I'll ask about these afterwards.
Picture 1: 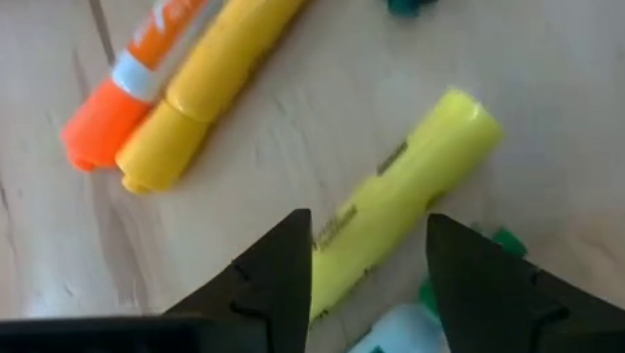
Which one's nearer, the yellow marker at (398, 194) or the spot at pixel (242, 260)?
spot at pixel (242, 260)
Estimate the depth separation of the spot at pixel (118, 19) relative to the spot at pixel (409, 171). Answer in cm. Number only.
3.7
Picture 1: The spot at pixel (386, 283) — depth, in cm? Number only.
12.6
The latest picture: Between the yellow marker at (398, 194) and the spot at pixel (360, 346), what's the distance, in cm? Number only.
4.1
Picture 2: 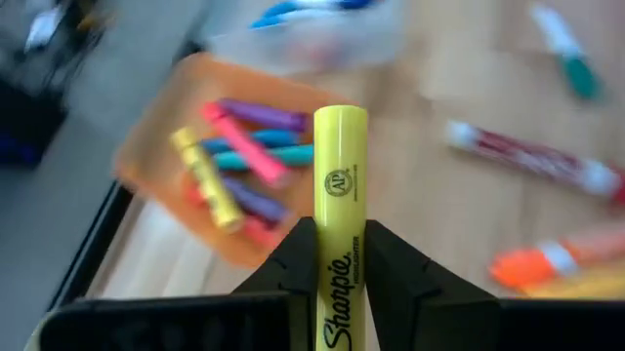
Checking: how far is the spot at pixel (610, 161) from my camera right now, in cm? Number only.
19.4
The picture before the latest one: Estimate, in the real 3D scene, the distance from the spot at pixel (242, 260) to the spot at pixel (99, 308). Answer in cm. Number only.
9.6
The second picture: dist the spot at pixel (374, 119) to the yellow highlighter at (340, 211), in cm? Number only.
18.8
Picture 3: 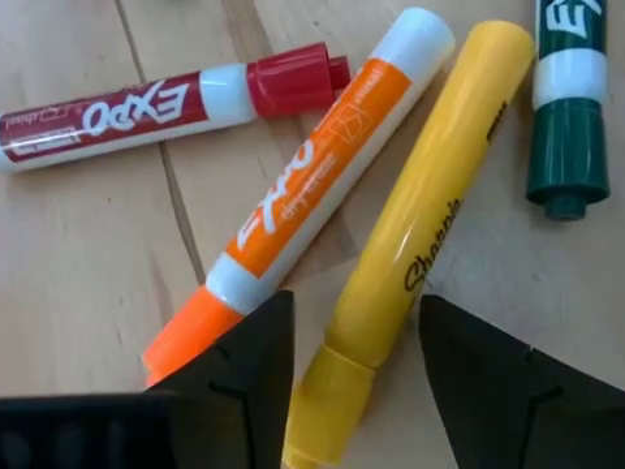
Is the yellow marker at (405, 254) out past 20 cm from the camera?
no
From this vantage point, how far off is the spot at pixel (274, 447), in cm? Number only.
8.0
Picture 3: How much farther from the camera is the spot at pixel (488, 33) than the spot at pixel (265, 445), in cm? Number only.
3.2
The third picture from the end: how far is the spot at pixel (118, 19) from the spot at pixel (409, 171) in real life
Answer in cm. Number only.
11.2
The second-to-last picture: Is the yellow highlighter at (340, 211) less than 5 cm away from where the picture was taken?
no
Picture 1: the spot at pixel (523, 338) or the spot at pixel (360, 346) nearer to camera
spot at pixel (523, 338)
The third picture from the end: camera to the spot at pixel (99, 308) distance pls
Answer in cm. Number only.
14.8
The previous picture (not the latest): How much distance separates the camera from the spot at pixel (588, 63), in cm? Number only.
21.5
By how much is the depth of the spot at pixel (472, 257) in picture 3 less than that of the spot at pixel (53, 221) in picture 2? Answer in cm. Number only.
153.5
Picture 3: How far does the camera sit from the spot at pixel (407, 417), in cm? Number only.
10.5
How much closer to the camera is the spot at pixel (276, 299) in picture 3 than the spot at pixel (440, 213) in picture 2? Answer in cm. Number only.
12.0
